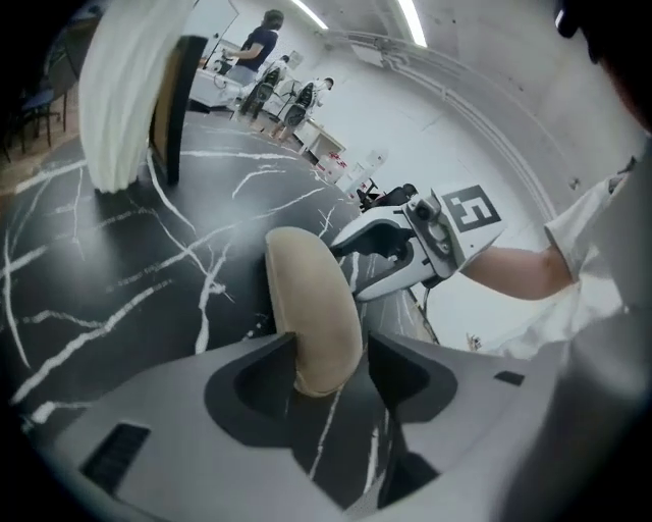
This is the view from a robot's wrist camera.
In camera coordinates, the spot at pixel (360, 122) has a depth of 9 feet.
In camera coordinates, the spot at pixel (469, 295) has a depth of 7 feet.
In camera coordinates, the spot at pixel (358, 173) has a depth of 9 feet.
